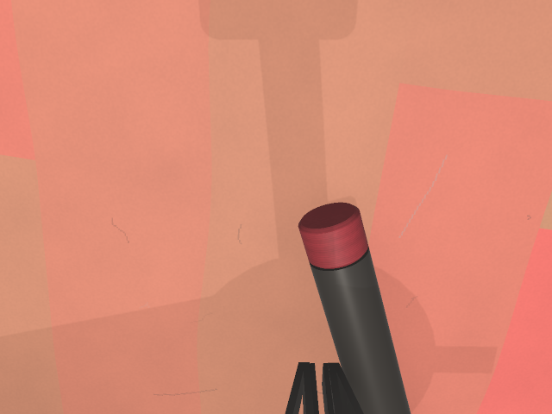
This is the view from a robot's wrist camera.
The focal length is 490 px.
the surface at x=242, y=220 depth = 138 mm.
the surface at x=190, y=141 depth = 130 mm.
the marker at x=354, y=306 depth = 129 mm.
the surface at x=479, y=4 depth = 116 mm.
